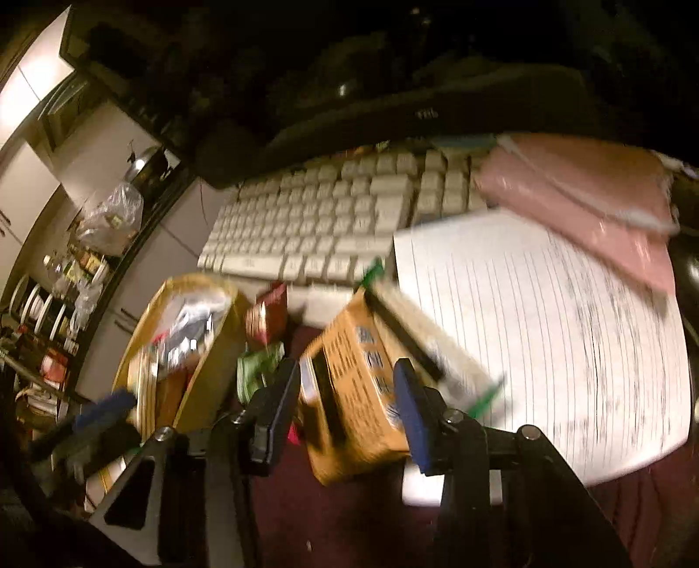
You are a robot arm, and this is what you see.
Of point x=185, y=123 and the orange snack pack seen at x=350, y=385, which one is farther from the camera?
Point x=185, y=123.
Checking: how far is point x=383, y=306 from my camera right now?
Around 14 centimeters.
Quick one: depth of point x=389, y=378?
Around 12 centimeters.
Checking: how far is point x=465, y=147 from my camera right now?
Around 17 centimeters.
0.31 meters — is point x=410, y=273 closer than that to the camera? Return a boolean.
True
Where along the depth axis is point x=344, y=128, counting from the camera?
Around 22 centimeters.
